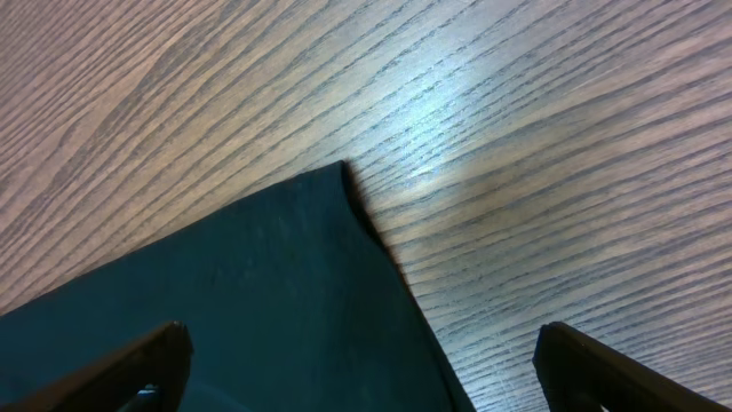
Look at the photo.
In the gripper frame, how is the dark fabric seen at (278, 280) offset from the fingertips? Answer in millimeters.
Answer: Measured from the fingertips in the gripper's frame, the dark fabric seen at (278, 280) lies 46 mm to the left, 50 mm down and 93 mm forward.
